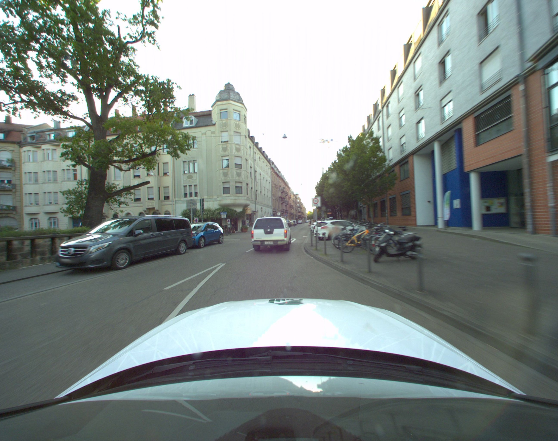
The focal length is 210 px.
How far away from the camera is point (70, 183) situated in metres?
33.6

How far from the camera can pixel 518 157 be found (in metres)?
10.2

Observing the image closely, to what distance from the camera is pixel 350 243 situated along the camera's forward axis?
866 centimetres

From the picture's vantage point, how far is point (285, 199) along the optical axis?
7975cm

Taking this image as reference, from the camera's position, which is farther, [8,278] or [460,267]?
[8,278]

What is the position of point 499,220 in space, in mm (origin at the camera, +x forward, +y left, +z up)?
(13534, -14016, -74)

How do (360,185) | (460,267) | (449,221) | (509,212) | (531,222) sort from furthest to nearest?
(360,185)
(449,221)
(509,212)
(531,222)
(460,267)

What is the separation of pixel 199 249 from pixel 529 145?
16.6 meters

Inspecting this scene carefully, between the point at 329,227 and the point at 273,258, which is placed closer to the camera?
the point at 273,258

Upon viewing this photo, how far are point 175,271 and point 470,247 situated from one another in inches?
423

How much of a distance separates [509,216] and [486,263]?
12.4 metres

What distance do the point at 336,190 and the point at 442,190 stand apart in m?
13.8

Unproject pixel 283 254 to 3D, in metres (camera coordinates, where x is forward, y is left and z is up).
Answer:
(9.54, -0.02, -1.60)

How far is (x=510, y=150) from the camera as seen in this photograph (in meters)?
10.1

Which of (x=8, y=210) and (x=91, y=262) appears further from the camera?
(x=8, y=210)

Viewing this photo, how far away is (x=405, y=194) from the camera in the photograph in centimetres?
2216

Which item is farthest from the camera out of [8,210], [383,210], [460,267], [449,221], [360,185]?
[8,210]

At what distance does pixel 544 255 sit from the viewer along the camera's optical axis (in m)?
5.85

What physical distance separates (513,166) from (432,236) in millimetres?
6059

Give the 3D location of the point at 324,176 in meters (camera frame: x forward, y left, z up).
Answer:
(45.74, -9.22, 9.16)

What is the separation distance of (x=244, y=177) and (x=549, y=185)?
2778 cm

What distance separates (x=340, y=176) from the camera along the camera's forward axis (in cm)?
2335

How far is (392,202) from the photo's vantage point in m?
26.0
